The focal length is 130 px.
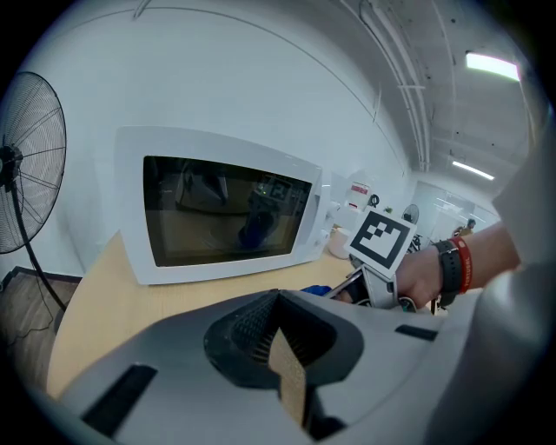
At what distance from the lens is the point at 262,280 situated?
280 millimetres

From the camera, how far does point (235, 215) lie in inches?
8.02

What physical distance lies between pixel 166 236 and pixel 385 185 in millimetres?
3015

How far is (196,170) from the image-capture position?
14.6 centimetres

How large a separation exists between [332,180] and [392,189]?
3258 millimetres

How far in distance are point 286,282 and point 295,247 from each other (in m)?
0.086

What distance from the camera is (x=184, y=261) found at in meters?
0.187

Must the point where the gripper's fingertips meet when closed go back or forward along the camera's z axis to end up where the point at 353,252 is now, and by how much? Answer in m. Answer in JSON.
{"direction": "forward", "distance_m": 0.027}

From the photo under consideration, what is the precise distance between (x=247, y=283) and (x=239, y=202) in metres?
0.171

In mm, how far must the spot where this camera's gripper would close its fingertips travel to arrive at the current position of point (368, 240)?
101

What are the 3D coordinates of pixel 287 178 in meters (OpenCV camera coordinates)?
(0.016, -0.077, 0.217)

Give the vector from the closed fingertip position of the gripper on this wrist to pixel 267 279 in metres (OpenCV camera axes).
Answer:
(-0.033, 0.074, 0.176)

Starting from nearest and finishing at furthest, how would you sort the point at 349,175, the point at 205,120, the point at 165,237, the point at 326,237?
the point at 165,237
the point at 326,237
the point at 205,120
the point at 349,175

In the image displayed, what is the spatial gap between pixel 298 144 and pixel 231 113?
0.548 m

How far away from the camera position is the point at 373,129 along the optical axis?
1.358 metres

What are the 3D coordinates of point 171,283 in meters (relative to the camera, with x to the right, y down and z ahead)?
(-0.206, 0.116, 0.199)

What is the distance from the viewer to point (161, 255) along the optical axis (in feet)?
0.530

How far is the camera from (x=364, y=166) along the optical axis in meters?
1.498

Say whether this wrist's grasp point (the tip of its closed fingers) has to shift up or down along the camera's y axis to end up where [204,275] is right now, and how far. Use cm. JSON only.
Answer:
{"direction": "down", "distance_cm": 4.2}

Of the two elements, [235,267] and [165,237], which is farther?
[235,267]

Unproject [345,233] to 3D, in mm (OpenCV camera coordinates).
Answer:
(241, 35, 442)

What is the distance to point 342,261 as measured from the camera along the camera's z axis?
0.435 meters

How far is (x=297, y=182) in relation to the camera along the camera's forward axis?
230mm

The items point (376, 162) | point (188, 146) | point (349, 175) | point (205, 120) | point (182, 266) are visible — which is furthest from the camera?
point (376, 162)

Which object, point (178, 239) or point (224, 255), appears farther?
point (224, 255)
